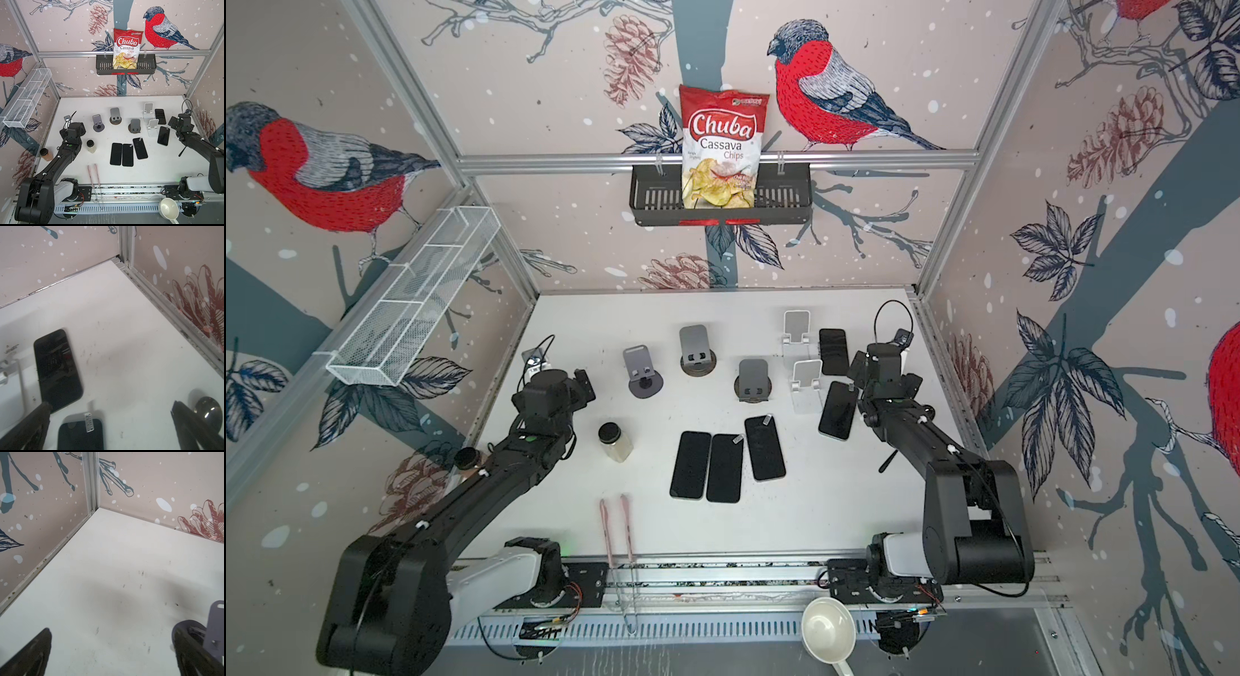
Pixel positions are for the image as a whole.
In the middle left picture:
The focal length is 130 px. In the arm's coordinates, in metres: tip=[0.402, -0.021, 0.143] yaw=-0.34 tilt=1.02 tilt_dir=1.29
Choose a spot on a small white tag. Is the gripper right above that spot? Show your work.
Small white tag: pixel (89, 425)
Where the gripper would land: (118, 413)
Gap right in the picture ≈ -0.044 m
Gap up in the picture ≈ -0.016 m
Picture right, in the arm's axes = (cos(yaw), sin(yaw)) = (cos(-0.34), sin(-0.34)) = (0.943, -0.333)
Picture up, in the arm's axes = (-sin(yaw), cos(yaw)) = (0.333, 0.943)
Move = gap right · picture right + gap up · picture up = -0.044 · (0.943, -0.333) + (-0.016) · (0.333, 0.943) = (-0.047, 0.000) m
New position = tip + move = (0.402, -0.021) + (-0.047, 0.000) = (0.355, -0.021) m
Length of the move = √((-0.047)² + 0.000²) = 0.047 m
Lined up (within 0.02 m)? 0.047 ≥ 0.02, so no
